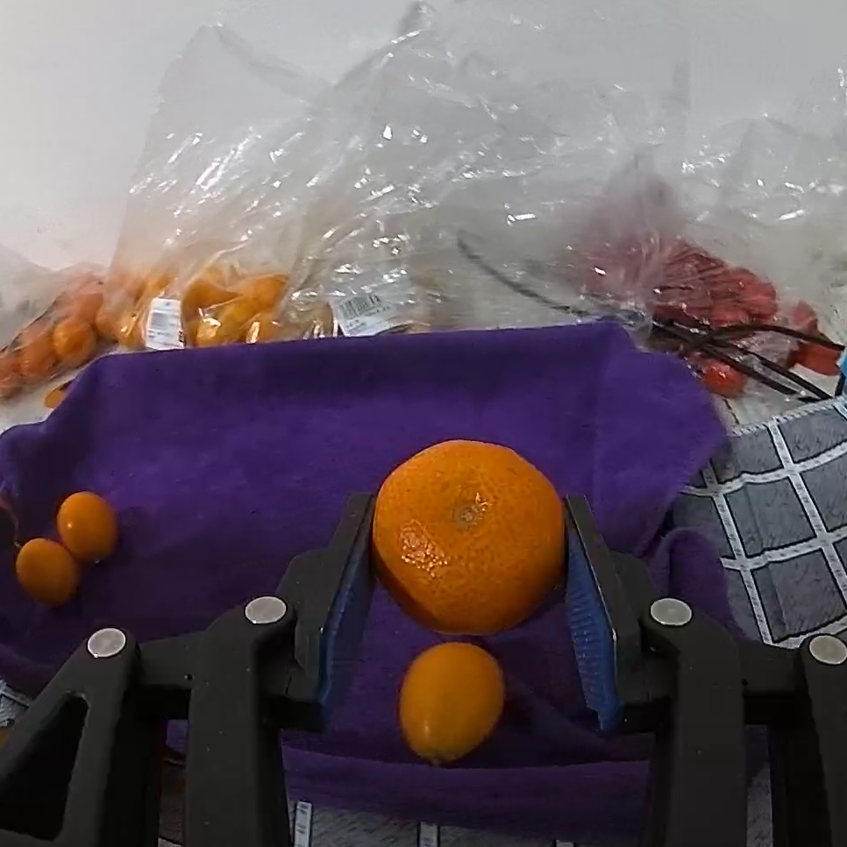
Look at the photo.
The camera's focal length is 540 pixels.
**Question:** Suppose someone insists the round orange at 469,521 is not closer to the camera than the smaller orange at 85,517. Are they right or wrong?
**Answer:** wrong

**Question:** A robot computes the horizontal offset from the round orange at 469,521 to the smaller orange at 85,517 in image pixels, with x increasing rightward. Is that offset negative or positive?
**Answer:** negative

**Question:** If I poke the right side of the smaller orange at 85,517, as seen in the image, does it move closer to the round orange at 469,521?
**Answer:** no

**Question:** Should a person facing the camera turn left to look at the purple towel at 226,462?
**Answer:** no

